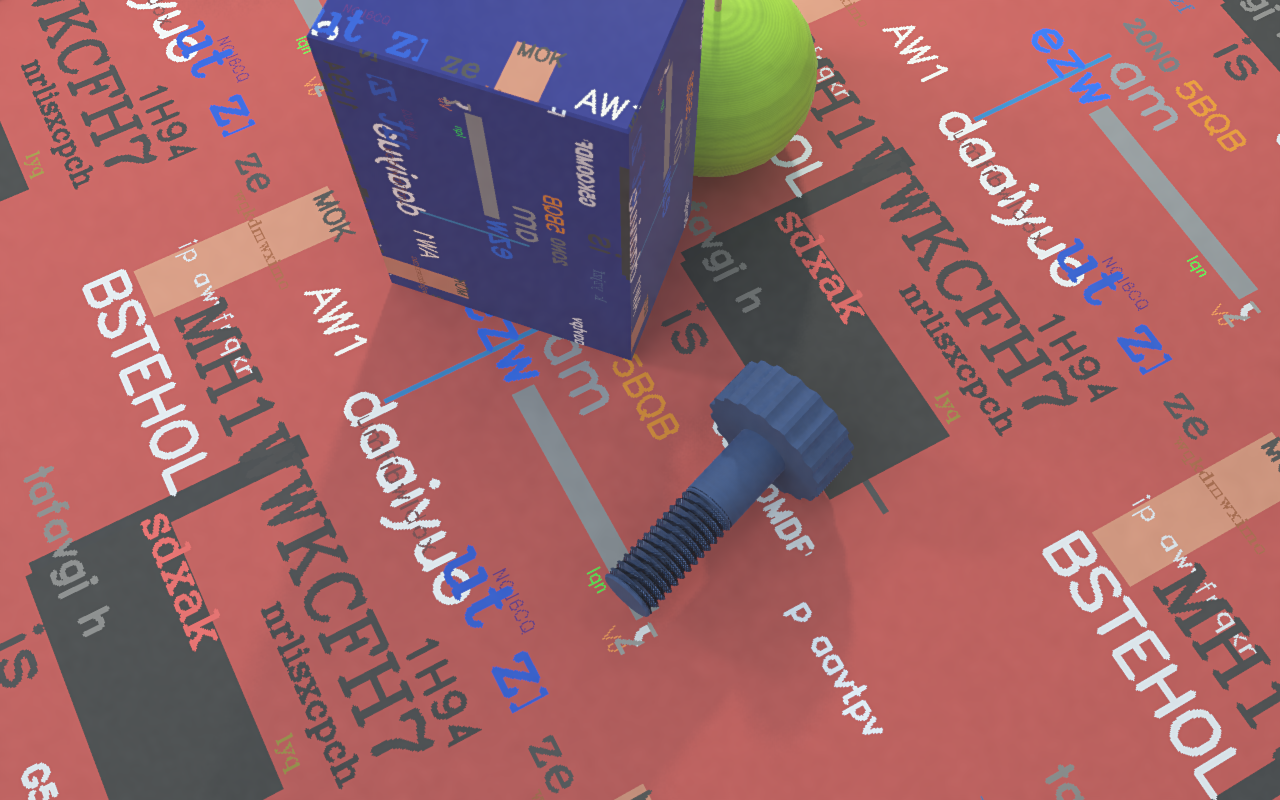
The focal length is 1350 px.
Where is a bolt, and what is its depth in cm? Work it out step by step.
Location: (758, 455)
Opposite edges: (620, 598), (817, 394)
Size in the image = √((817 - 620)² + (598 - 394)²) = 284 px
Physical size ≈ 9.1 cm
Depth = focal length · physical size / size in the image = 1350 · 9.1 / 284 = 43.3 cm
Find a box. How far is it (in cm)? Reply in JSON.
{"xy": [522, 150], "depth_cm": 39.1}
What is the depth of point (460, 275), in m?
0.481
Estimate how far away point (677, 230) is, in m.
0.503
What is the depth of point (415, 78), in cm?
37.7
